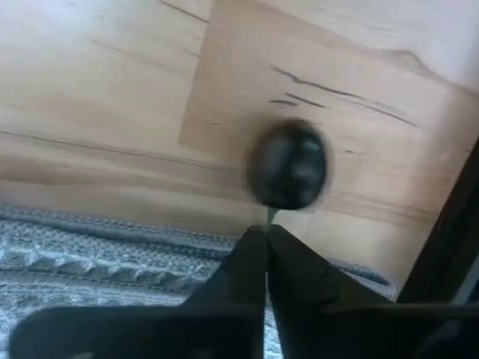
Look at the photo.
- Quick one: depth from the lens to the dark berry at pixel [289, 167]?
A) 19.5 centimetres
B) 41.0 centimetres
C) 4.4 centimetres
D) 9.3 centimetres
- D)
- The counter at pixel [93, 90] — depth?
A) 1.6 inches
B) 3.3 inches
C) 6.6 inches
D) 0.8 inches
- B)
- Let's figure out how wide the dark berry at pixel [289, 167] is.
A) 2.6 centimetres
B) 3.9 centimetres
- A)
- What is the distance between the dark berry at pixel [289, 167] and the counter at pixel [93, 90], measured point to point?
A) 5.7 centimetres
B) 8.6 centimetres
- A)
